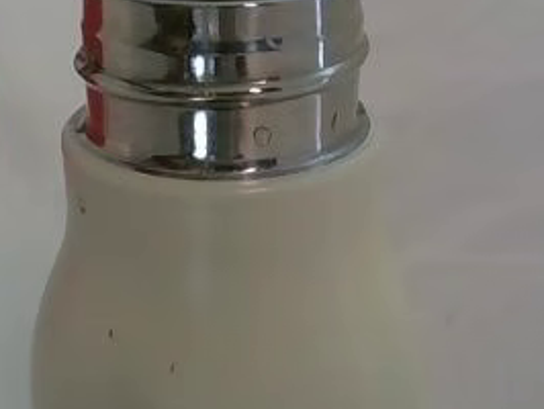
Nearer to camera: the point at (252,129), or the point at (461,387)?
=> the point at (252,129)
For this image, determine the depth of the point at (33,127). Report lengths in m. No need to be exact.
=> 0.34 m
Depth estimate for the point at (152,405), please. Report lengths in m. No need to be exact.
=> 0.12 m
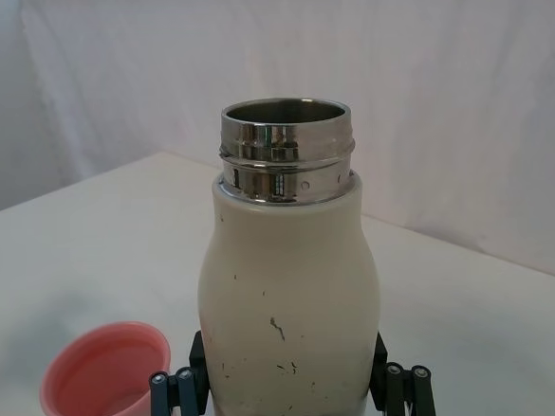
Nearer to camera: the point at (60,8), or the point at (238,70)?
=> the point at (238,70)
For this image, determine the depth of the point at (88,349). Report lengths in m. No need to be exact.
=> 0.22 m
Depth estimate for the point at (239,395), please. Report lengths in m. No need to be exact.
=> 0.13 m
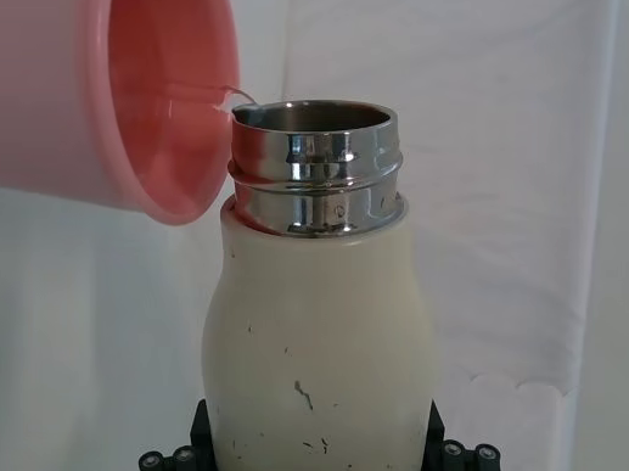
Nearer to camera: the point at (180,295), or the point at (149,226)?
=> the point at (149,226)
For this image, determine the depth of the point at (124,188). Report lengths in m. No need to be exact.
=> 0.09 m
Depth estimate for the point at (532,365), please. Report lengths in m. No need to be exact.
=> 0.42 m
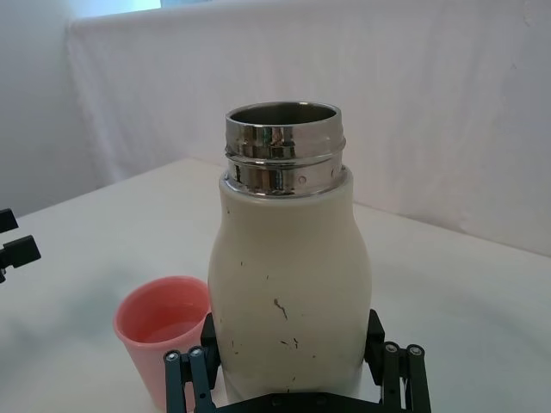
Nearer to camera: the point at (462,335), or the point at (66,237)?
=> the point at (462,335)
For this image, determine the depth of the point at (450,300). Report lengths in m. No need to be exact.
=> 0.34 m
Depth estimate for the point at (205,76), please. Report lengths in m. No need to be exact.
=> 0.61 m
